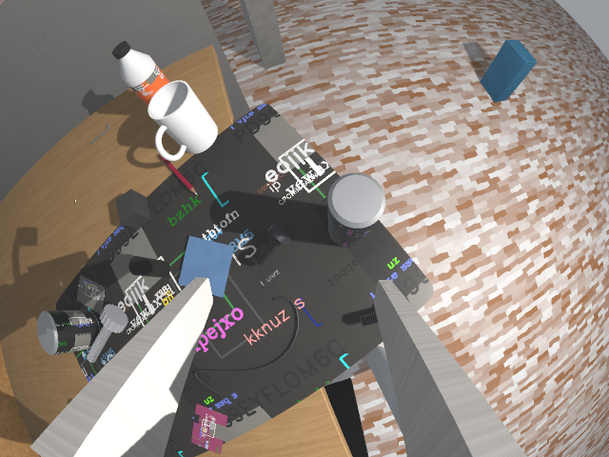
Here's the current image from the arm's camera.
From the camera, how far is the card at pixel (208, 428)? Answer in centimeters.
Roughly 31.7 centimeters.
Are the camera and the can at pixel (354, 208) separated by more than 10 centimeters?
yes
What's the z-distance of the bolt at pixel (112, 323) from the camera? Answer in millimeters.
The depth is 323 millimeters.
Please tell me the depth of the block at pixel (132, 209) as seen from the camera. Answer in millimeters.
Roughly 355 millimeters from the viewpoint.
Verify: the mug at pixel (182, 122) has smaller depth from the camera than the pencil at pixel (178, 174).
yes
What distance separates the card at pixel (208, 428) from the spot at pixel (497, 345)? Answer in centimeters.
Close to 121.6 centimeters.
